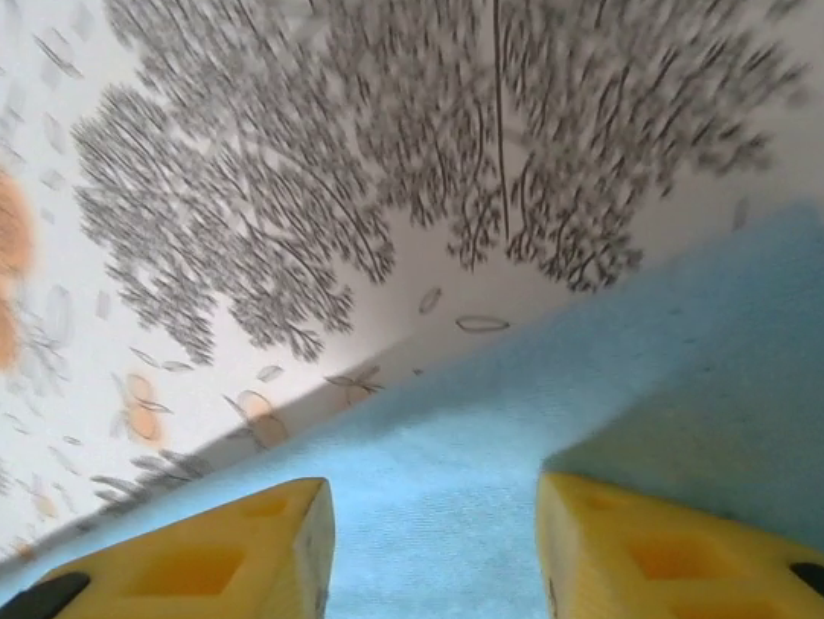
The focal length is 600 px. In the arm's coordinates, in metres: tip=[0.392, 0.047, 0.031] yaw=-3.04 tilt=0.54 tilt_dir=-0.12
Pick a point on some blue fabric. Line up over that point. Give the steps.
Blue fabric: pixel (733, 383)
Where the gripper would land: (469, 461)
Gap right in the picture ≈ 0.038 m
Gap up in the picture ≈ 0.024 m
Picture right, in the arm's axes = (cos(yaw), sin(yaw)) = (cos(-3.04), sin(-3.04)) = (-0.995, -0.101)
Picture up, in the arm's axes = (-sin(yaw), cos(yaw)) = (0.101, -0.995)
Move = gap right · picture right + gap up · picture up = 0.038 · (-0.995, -0.101) + 0.024 · (0.101, -0.995) = (-0.035, -0.028) m
Target = tip + move = (0.392, 0.047) + (-0.035, -0.028) = (0.357, 0.019) m
Distance to move = √((-0.035)² + (-0.028)²) = 0.045 m
Lined up already (within 0.02 m)? 0.045 ≥ 0.02, so no
